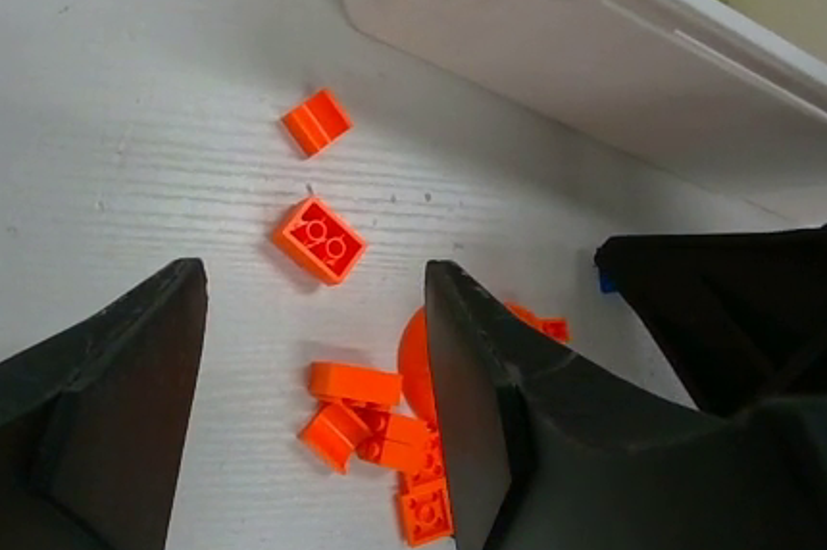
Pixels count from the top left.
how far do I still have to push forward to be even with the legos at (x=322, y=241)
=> approximately 52 millimetres
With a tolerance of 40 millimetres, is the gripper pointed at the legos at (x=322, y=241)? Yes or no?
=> no
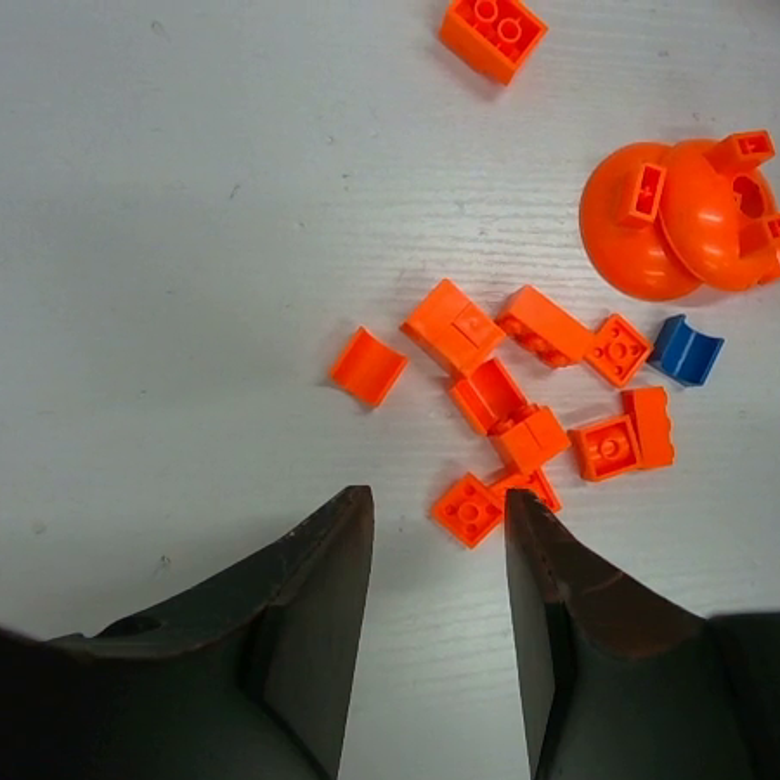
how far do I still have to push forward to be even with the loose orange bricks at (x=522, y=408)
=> approximately 39 millimetres
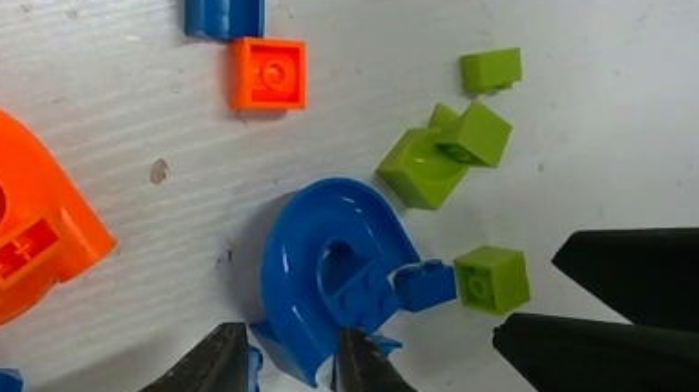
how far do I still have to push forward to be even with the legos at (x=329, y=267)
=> approximately 29 millimetres
